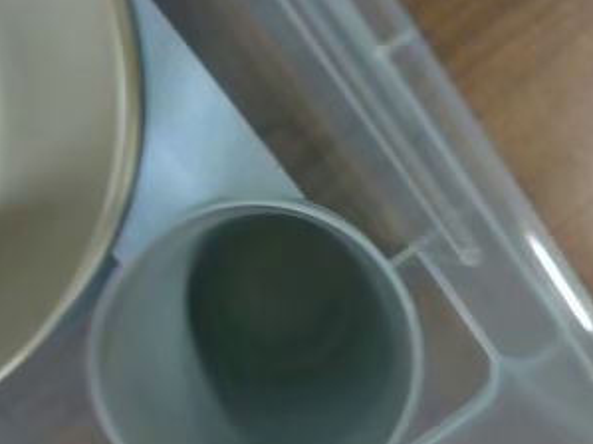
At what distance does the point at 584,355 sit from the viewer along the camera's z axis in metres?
0.132

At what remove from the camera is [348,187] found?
0.845ft

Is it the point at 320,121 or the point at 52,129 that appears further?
the point at 320,121

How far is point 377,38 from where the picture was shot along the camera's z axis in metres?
0.123

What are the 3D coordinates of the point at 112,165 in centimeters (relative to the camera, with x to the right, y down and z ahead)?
(-4.9, -1.5, 18.7)

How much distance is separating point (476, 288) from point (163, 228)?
126mm

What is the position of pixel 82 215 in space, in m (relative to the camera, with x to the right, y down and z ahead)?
(-0.059, -0.001, 0.197)

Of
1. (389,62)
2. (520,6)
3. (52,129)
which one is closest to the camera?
(389,62)

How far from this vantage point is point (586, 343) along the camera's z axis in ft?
0.424

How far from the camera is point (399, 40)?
123 millimetres

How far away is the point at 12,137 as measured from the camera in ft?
0.753

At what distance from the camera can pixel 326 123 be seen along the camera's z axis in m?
0.256

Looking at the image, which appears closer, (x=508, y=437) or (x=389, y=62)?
(x=389, y=62)

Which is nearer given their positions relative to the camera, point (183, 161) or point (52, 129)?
point (52, 129)

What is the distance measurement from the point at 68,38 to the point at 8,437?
164 millimetres

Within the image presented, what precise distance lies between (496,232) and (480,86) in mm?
139

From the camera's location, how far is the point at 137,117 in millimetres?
188

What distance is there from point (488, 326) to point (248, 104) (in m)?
0.132

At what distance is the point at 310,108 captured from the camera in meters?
0.255

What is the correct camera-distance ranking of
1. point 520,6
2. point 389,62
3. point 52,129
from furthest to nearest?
point 520,6 > point 52,129 > point 389,62

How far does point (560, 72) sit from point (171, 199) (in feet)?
0.527

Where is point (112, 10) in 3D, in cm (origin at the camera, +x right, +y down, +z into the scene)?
(-4.6, -5.4, 18.0)

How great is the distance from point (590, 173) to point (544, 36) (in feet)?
0.191
